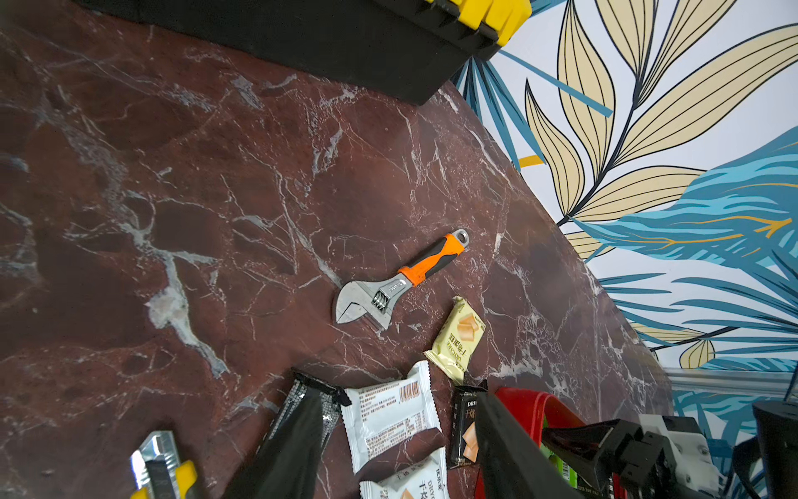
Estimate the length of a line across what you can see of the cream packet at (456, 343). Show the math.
Real size ≈ 7.2 cm
Edges: (442, 369), (474, 312)
Size in the image = √((474 - 442)² + (369 - 312)²) = 65 px
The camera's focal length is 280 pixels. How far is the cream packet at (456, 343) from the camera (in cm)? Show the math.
Depth = focal length × real size / size in the image = 280 × 7.2 / 65 = 31.0 cm
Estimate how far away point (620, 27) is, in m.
0.345
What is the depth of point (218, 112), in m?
0.234
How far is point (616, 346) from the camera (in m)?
0.557
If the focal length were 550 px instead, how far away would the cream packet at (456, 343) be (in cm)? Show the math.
Depth = focal length × real size / size in the image = 550 × 7.2 / 65 = 60.9 cm
